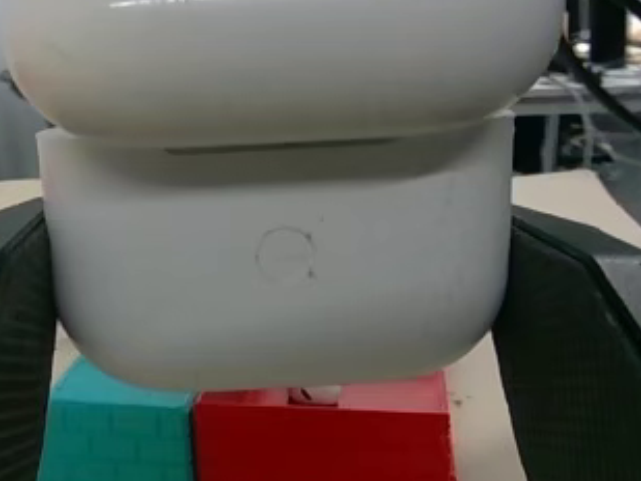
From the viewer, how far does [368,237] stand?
8.5 cm

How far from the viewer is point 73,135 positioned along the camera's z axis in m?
0.082

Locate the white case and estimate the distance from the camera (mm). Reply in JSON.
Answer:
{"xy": [268, 162], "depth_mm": 83}

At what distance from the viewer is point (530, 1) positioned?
0.076 meters

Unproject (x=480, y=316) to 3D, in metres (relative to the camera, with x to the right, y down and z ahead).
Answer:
(0.016, 0.008, 0.089)

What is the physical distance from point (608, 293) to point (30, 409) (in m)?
0.056

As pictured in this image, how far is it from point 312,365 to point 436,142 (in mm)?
27

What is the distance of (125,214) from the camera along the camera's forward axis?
0.083 m

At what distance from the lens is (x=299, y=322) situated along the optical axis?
0.085 metres

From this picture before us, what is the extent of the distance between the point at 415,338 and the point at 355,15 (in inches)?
1.34

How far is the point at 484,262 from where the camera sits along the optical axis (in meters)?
0.088

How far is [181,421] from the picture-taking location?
249 mm

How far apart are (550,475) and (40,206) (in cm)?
6.1

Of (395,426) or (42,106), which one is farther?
(395,426)

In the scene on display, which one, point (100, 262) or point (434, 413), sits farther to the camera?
point (434, 413)

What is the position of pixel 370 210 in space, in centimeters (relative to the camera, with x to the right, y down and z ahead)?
(0.5, -0.3, 8.5)

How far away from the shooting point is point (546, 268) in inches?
3.38
